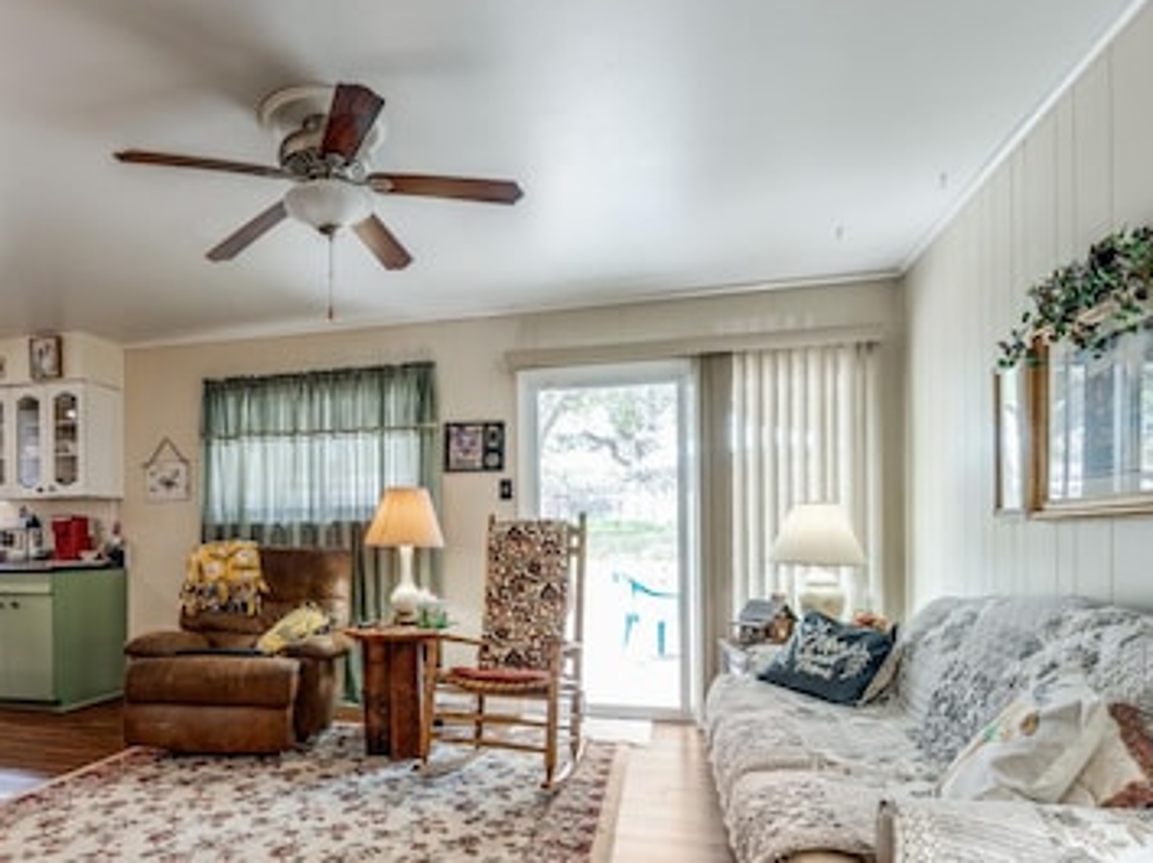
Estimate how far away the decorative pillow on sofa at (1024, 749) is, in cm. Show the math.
Edges: (967, 800), (1085, 684)
Actual span ≈ 31.8 cm
Apparent span = √((1085 - 967)² + (800 - 684)²) = 165 px
Focal length ≈ 780 px
Distance = focal length · actual span / apparent span = 780 · 31.8 / 165 = 150.3 cm
